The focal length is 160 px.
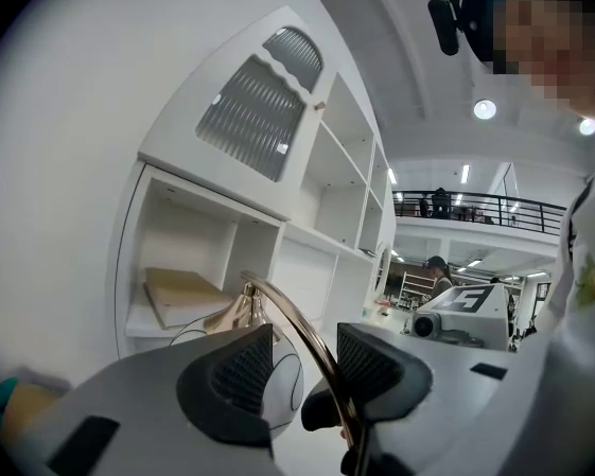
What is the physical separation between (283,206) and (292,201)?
0.026 metres

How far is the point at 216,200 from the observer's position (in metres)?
0.262

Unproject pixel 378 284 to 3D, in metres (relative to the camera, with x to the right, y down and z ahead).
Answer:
(1.090, 0.630, 1.958)

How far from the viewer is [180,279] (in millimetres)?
345

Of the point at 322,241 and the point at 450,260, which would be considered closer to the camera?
the point at 322,241

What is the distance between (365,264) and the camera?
89.9 cm

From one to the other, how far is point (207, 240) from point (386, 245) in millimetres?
2017

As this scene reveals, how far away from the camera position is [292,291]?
76.8 cm

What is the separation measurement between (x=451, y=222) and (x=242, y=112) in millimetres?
4761

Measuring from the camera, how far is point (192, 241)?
17.10 inches

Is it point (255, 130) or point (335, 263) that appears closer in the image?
point (255, 130)

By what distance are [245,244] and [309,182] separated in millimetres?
477

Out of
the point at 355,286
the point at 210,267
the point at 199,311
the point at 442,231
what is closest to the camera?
the point at 199,311

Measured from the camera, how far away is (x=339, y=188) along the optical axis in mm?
773

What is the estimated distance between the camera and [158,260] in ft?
1.200

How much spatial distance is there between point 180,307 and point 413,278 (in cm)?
569.4

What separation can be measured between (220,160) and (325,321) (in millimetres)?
1056

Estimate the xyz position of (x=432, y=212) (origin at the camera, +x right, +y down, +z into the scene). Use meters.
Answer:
(3.844, -0.783, 3.714)

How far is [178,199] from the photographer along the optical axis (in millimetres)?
320

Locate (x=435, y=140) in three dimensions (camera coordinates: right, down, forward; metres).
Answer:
(3.963, -2.943, 3.354)

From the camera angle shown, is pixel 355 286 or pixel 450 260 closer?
pixel 355 286

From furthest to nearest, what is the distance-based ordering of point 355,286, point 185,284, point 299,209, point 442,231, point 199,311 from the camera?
1. point 442,231
2. point 355,286
3. point 299,209
4. point 185,284
5. point 199,311

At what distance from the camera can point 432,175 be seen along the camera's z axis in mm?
3986
